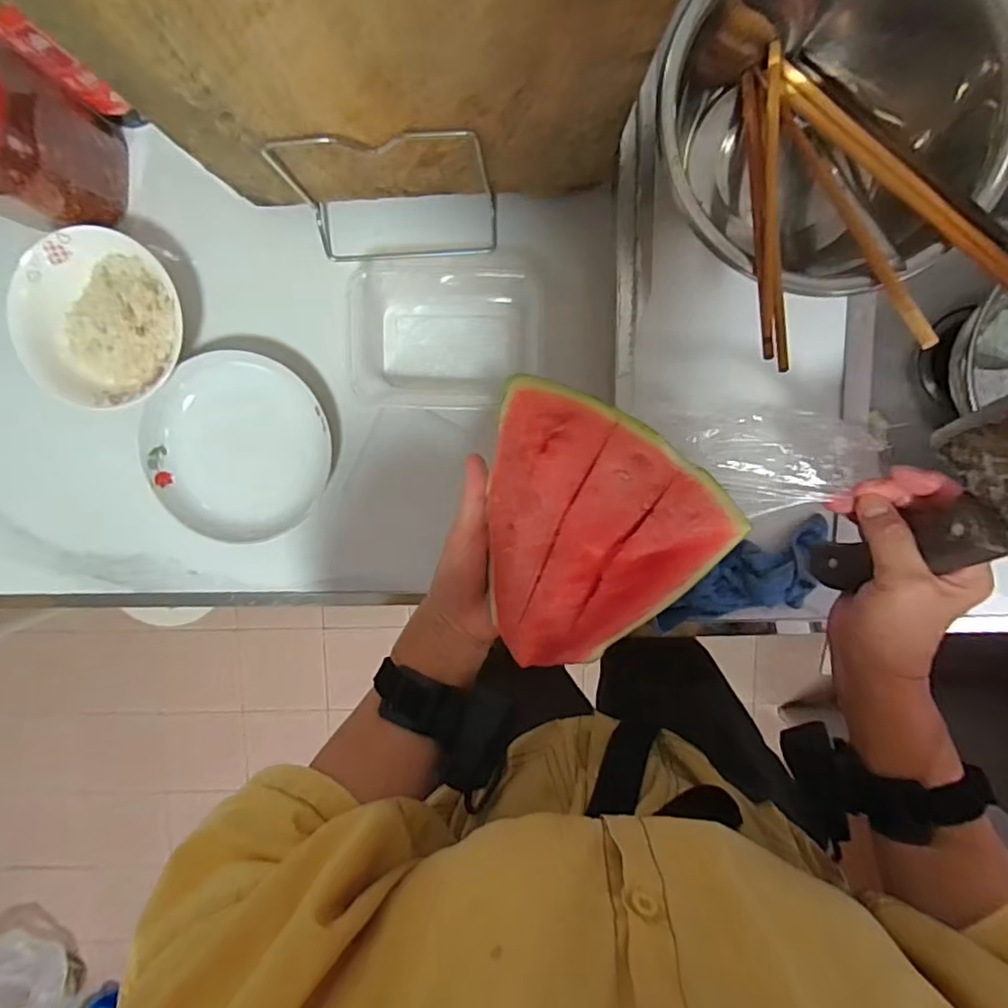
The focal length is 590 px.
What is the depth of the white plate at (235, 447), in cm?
55.0
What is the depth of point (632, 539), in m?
0.29
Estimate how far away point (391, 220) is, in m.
0.45
